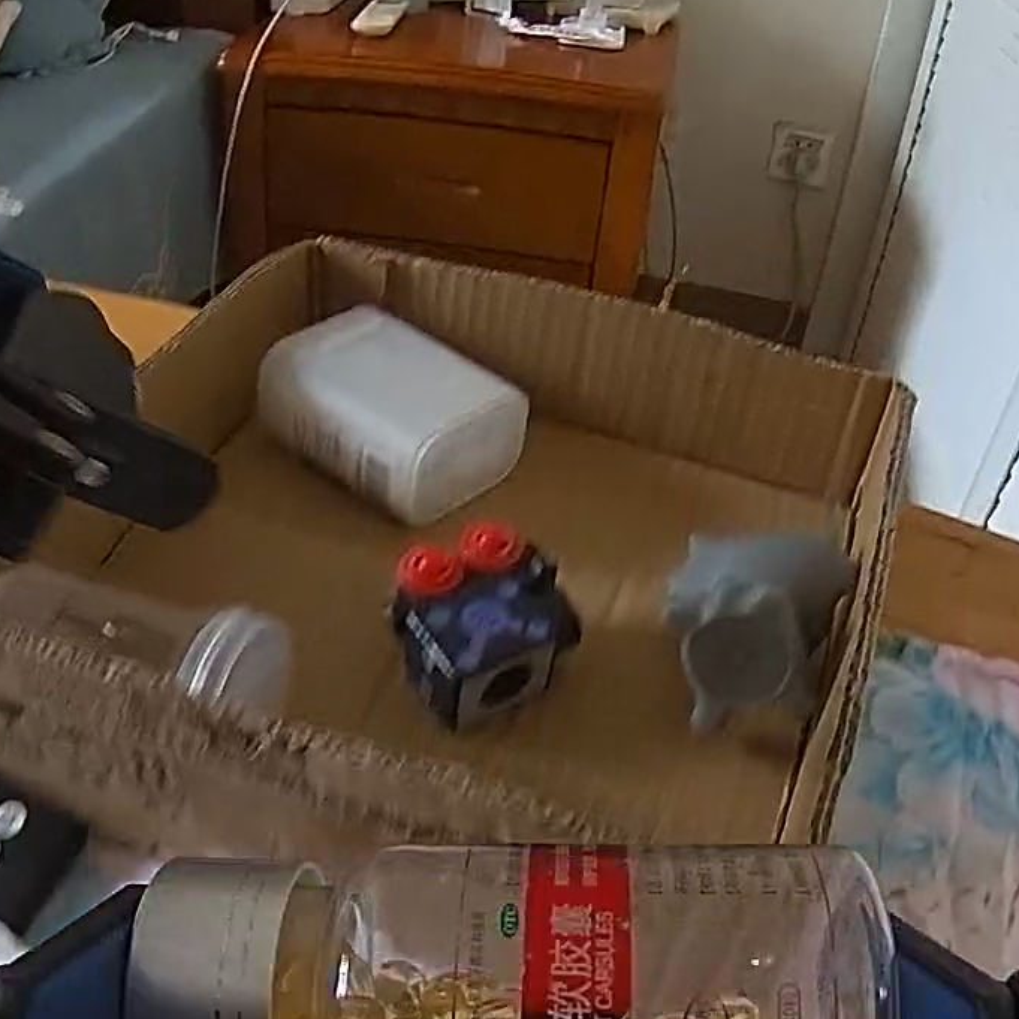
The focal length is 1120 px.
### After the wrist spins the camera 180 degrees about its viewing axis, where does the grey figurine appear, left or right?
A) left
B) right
A

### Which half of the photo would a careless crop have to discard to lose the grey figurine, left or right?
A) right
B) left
A

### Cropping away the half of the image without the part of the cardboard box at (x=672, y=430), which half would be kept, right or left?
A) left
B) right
B

